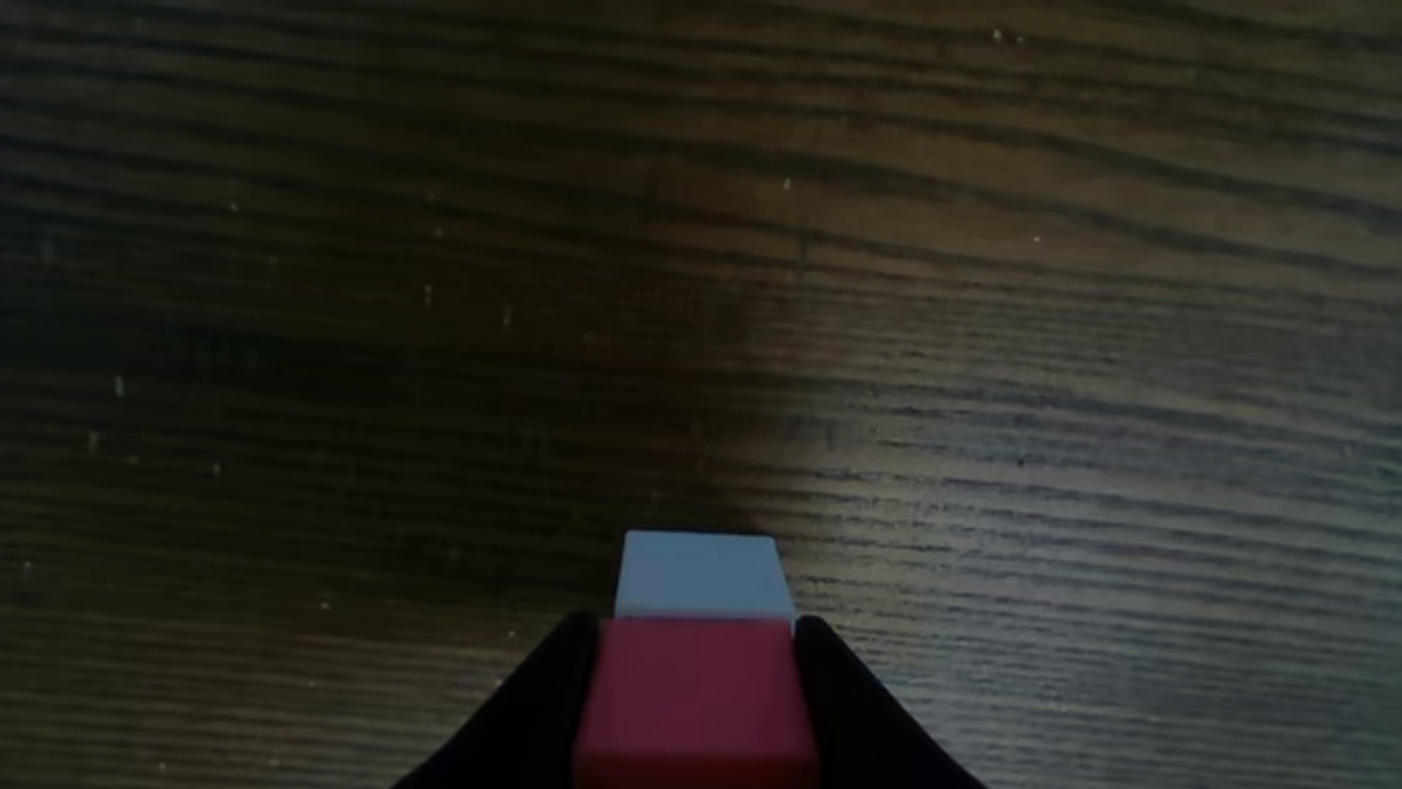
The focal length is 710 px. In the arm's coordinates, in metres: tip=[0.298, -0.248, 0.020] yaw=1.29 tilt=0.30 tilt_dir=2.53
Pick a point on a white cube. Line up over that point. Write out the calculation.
White cube: at (702, 575)
Spot straight below the gripper: (687, 659)
Gap right in the picture ~ 0.002 m
Gap up in the picture ~ 0.006 m
Picture right, in the arm's axes = (cos(yaw), sin(yaw)) = (cos(1.29), sin(1.29)) = (0.277, 0.961)
Picture up, in the arm's axes = (-sin(yaw), cos(yaw)) = (-0.961, 0.277)
Move = gap right * picture right + gap up * picture up = 0.002 * (0.277, 0.961) + 0.006 * (-0.961, 0.277) = (-0.005, 0.004) m
Target = tip + move = (0.298, -0.248) + (-0.005, 0.004) = (0.293, -0.244) m
Length of the move = sqrt((-0.005)**2 + 0.004**2) = 0.006 m
Already lined up (within 0.02 m)? 0.006 < 0.02, so yes
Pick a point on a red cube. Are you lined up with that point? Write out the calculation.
Red cube: at (699, 706)
Spot straight below the gripper: (687, 659)
Gap right in the picture ~ 0.001 m
Gap up in the picture ~ 0.005 m (measured in the arm's xy plane; from this camera angle, the point appears below the landing spot)
Picture right, in the arm's axes = (cos(yaw), sin(yaw)) = (cos(1.29), sin(1.29)) = (0.277, 0.961)
Picture up, in the arm's axes = (-sin(yaw), cos(yaw)) = (-0.961, 0.277)
Move = gap right * picture right + gap up * picture up = 0.001 * (0.277, 0.961) + 0.005 * (-0.961, 0.277) = (-0.005, 0.002) m
Target = tip + move = (0.298, -0.248) + (-0.005, 0.002) = (0.293, -0.246) m
Length of the move = sqrt((-0.005)**2 + 0.002**2) = 0.005 m
Lined up (within 0.02 m)? 0.005 < 0.02, so yes
